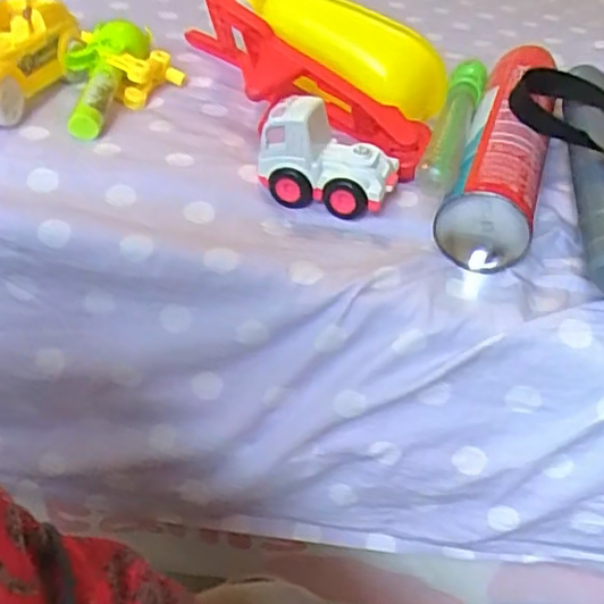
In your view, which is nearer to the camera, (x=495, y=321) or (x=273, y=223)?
(x=495, y=321)

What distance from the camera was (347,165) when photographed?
1.591 feet

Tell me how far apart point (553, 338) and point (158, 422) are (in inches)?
11.03

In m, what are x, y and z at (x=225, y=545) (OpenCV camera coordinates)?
(-0.063, 0.200, 0.571)

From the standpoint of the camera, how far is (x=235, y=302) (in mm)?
453

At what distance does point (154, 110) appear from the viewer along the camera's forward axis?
57.8cm

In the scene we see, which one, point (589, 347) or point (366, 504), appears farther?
point (366, 504)

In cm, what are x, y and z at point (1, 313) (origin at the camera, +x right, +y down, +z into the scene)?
(-21.2, 0.8, 49.7)

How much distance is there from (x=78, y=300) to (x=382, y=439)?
231 millimetres

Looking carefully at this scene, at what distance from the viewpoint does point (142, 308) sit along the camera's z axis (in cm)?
47.5

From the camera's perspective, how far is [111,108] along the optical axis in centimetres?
58.1

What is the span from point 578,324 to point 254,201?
241 millimetres

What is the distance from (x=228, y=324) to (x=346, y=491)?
0.508 ft

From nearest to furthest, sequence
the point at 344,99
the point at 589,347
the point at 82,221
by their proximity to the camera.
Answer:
the point at 589,347 → the point at 82,221 → the point at 344,99

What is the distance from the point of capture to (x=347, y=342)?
1.455 feet

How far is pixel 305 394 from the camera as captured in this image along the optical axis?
46.2cm

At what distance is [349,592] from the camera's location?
58.7 centimetres

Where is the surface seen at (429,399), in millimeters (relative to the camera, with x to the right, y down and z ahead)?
(86, 65, 457)

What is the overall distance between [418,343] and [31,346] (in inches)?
10.80

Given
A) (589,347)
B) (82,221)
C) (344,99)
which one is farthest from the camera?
(344,99)

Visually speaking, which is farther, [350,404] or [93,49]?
[93,49]

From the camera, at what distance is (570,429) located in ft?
1.444

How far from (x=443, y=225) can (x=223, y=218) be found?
0.155 metres
